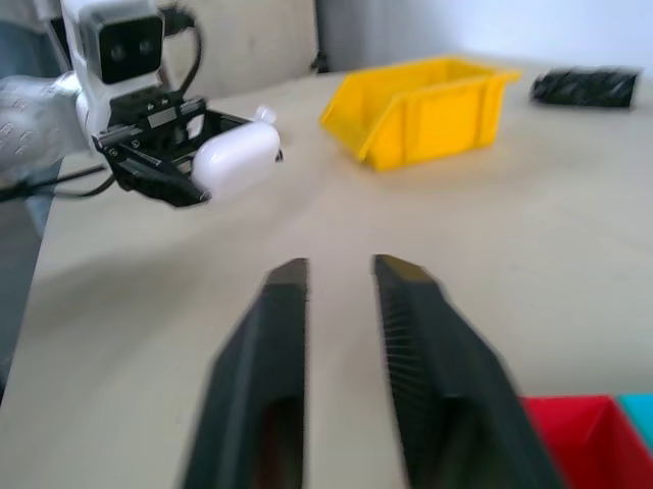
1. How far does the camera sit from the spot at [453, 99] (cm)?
41.0cm
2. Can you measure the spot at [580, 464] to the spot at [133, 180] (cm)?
26.0cm
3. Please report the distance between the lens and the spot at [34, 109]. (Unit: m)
0.284m
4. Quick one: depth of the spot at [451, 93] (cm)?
40.4cm
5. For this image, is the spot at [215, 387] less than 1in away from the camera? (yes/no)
no
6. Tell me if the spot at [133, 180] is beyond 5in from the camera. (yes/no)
yes
